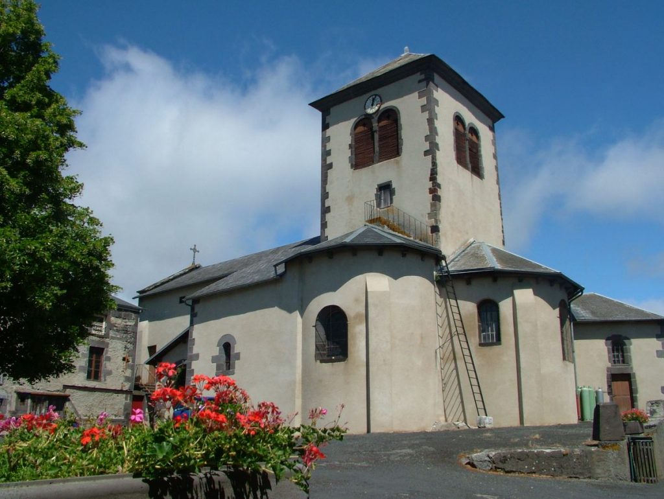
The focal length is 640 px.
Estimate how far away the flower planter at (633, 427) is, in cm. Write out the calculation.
Edges: (623, 427), (644, 427)
Physical size ≈ 39.3 cm
Size in the image = 644 - 623 = 21 px
Distance = focal length * physical size / size in the image = 640 * 39.3 / 21 = 1197.7 cm
